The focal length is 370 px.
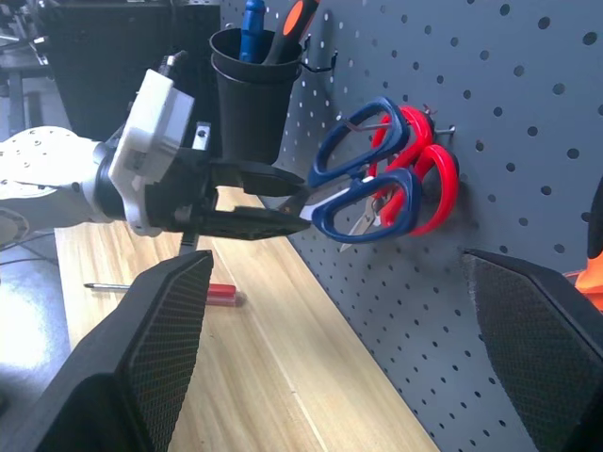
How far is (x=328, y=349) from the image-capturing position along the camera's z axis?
1.366ft

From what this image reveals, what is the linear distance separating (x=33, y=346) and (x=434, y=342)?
115.0 centimetres

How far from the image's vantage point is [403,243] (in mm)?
321

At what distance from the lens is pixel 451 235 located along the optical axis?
27.2 centimetres

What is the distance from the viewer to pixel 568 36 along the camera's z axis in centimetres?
17.8

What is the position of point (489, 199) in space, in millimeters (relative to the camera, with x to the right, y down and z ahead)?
(124, -17, 238)

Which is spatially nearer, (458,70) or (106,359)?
(106,359)

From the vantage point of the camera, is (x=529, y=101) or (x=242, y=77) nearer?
(x=529, y=101)

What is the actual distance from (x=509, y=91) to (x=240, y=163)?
17.4 cm

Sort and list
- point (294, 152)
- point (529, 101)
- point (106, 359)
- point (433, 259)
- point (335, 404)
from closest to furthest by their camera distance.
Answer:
point (106, 359), point (529, 101), point (433, 259), point (335, 404), point (294, 152)

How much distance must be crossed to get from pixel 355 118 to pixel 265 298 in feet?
0.911

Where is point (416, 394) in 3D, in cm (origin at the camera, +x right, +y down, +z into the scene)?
(11.7, 16.4, 35.8)

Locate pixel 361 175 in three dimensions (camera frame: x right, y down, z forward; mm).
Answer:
(41, -31, 235)

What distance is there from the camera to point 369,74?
0.304 metres

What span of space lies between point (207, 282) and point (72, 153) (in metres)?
0.199

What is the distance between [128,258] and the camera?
0.481 m

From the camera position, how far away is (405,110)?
0.241 meters

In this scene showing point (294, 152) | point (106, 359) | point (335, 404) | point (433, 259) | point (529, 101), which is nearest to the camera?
point (106, 359)

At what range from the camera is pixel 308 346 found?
0.418 m

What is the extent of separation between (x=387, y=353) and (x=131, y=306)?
360 mm

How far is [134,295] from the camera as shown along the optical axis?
7.5 cm
